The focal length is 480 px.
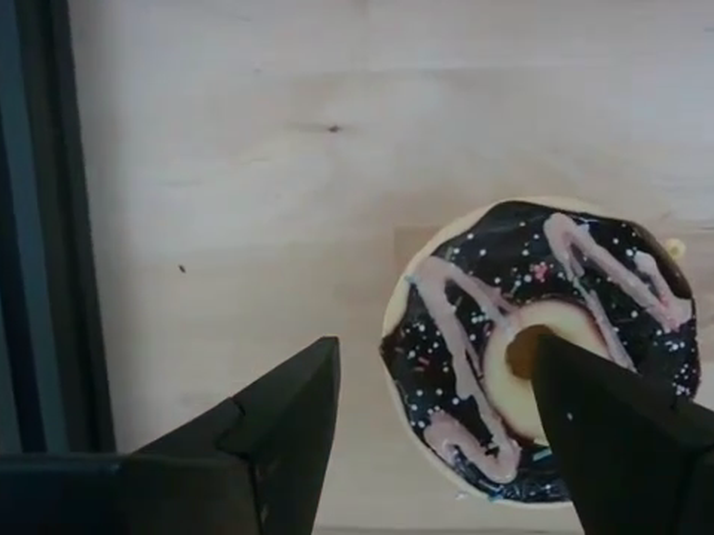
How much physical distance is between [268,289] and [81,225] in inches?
2.31

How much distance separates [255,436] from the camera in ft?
0.21

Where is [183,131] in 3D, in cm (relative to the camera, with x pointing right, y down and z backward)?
(-5.2, -4.1, -14.9)

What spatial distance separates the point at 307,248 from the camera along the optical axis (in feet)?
0.49

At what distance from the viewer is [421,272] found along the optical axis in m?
0.12

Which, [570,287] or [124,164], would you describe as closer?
[570,287]

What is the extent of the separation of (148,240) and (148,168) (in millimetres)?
22

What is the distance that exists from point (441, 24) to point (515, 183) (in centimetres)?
5.1

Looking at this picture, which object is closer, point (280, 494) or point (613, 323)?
point (280, 494)

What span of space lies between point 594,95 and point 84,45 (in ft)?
0.50

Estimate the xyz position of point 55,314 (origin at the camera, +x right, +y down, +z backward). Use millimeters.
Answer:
(-86, 14, -145)

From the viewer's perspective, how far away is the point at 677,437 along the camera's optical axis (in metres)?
0.06

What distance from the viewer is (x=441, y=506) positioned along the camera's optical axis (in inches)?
6.18

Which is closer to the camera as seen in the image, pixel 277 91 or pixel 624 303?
pixel 624 303

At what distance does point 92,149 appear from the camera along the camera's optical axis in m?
0.15

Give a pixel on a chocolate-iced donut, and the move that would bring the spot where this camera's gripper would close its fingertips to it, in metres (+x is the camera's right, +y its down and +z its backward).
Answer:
(536, 349), offset (0.019, -0.002, 0.008)

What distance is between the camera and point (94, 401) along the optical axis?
155mm

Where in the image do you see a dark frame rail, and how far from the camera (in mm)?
[8, 223], 142 mm

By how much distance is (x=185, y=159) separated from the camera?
0.492ft
